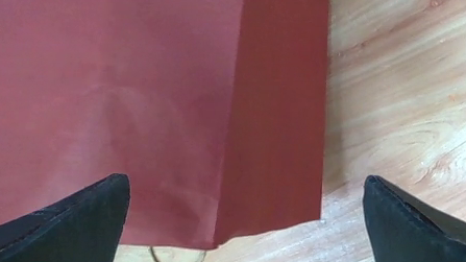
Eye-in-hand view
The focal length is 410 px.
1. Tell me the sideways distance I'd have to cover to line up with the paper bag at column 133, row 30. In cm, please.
left 6.1 cm
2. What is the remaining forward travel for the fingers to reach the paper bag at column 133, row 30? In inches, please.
about 3.8 in
